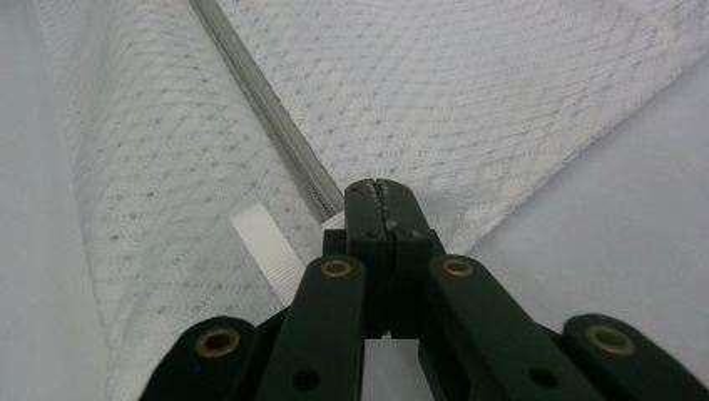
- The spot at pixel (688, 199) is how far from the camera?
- The camera is 0.101 meters from the spot at pixel (688, 199).
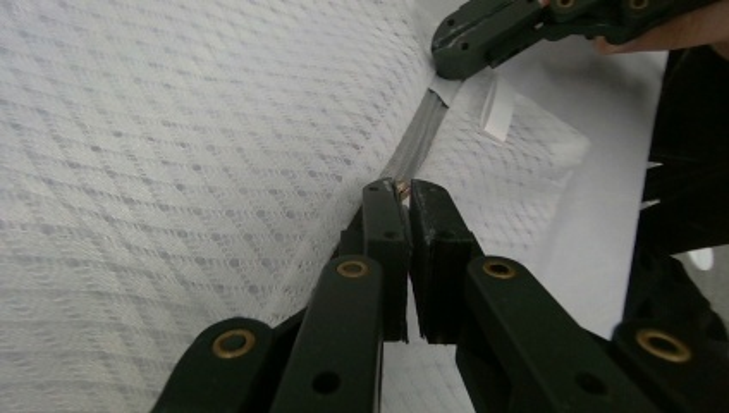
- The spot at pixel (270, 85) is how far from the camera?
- The camera is 0.126 meters from the spot at pixel (270, 85).
